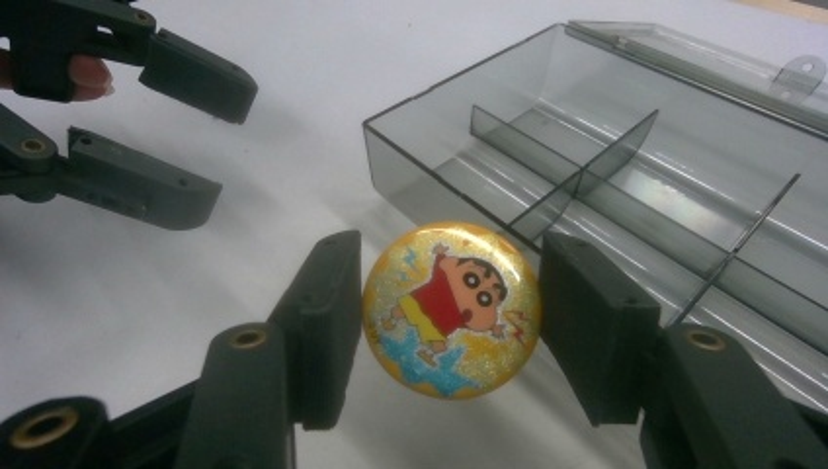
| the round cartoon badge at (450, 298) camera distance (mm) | 85 |
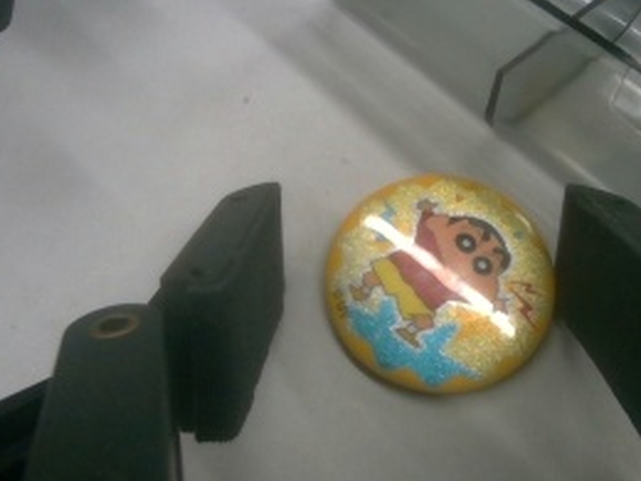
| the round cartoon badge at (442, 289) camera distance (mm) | 99 |
